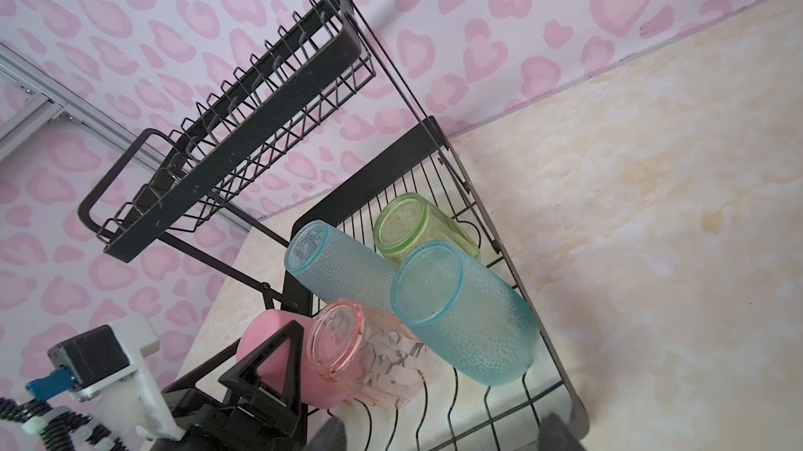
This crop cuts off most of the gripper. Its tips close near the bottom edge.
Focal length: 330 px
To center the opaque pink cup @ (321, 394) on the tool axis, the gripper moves 0.121 m to the left and 0.189 m down.
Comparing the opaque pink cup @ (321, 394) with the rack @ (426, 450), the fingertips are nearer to the rack.
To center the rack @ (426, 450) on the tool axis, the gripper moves 0.011 m to the left and 0.184 m down.
